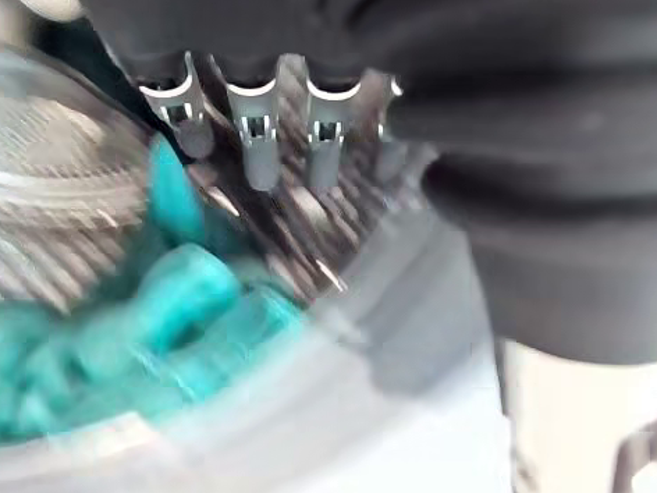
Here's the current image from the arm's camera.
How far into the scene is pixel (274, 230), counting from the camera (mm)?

Approximately 130 mm.

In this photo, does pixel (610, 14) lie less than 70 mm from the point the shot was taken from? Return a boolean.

True

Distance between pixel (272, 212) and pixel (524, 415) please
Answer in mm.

Approximately 82 mm.

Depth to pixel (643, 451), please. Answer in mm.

Approximately 87 mm.

